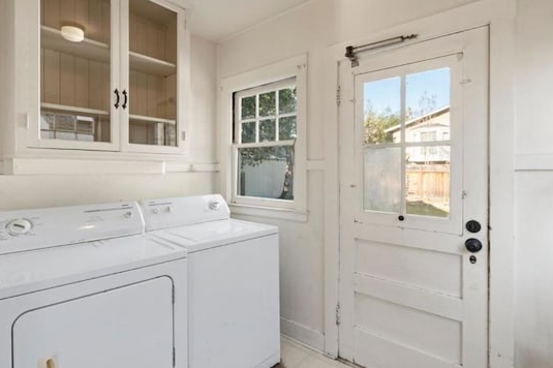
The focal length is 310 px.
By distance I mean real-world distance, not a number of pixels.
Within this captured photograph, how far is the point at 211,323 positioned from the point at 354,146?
135cm

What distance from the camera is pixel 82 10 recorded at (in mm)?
1603

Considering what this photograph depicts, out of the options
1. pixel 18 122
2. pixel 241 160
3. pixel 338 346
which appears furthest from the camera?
pixel 241 160

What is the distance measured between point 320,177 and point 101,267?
4.75 feet

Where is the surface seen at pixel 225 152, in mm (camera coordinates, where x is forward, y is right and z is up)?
(2763, -465, 291)

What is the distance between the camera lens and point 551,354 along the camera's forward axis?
4.91ft

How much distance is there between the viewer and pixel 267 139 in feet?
8.42

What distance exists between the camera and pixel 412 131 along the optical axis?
181 cm

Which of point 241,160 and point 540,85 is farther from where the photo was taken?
point 241,160

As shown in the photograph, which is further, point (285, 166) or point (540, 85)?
point (285, 166)

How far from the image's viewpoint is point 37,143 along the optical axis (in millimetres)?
1454

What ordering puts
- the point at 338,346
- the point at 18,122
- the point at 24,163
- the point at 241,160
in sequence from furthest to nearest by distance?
the point at 241,160 → the point at 338,346 → the point at 24,163 → the point at 18,122

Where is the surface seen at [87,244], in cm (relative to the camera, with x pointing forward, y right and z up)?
(158, -100, -32)

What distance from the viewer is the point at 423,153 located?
178cm

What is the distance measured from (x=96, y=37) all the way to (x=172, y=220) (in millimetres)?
1175

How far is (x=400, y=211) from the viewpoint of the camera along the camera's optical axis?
187 cm

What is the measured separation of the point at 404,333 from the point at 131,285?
1550 millimetres

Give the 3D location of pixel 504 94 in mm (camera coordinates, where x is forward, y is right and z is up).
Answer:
(1517, 1096, 434)

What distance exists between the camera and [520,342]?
61.2 inches

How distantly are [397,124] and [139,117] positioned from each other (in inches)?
62.3

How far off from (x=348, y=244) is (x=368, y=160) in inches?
22.1

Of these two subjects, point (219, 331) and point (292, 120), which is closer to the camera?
point (219, 331)

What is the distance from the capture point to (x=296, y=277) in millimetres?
2351
